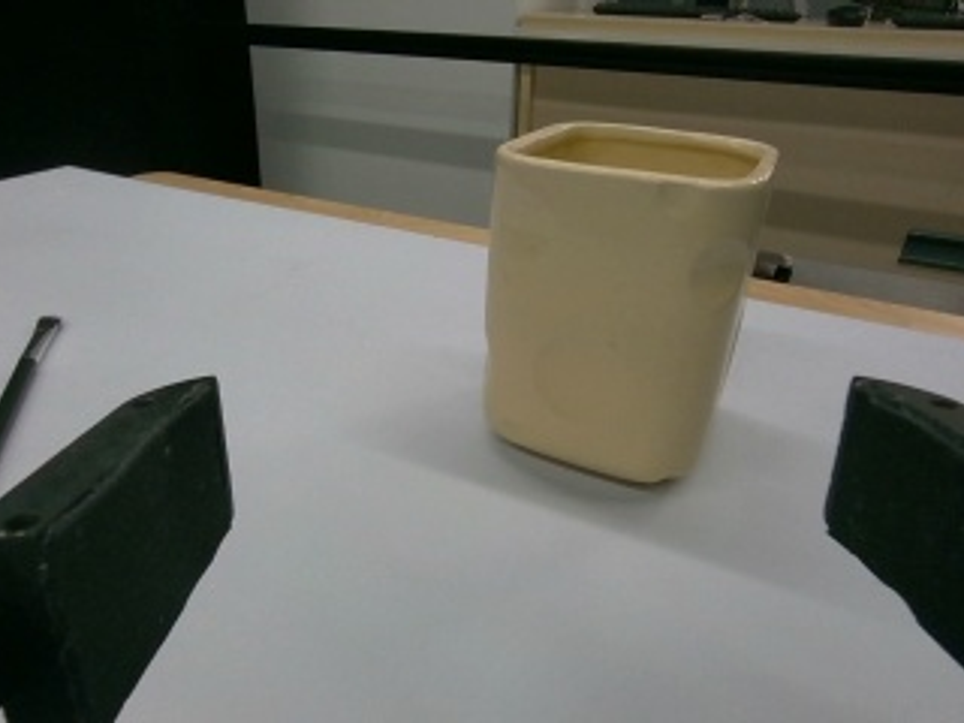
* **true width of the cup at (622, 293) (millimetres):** 80
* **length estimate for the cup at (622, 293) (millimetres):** 129
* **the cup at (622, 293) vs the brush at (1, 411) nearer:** cup
